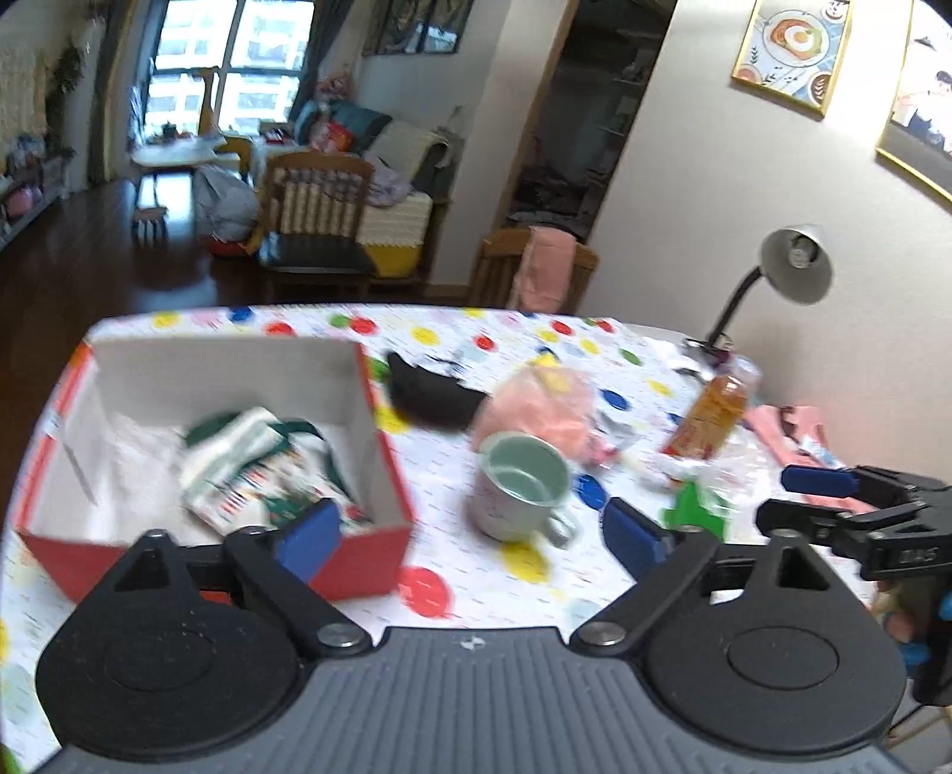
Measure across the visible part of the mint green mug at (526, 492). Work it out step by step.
Physical size ≈ 9.7 cm
Edges: (521, 540), (532, 436)
Size in pixels = √((532 − 521)² + (540 − 436)²) = 105 px
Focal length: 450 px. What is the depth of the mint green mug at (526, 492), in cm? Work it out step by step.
Depth = focal length × physical size / size in pixels = 450 × 9.7 / 105 = 41.6 cm
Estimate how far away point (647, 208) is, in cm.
113.0
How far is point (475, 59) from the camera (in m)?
1.740
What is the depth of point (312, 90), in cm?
347.5
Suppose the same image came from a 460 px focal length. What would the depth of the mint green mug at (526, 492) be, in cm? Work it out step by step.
Depth = focal length × physical size / size in pixels = 460 × 9.7 / 105 = 42.5 cm
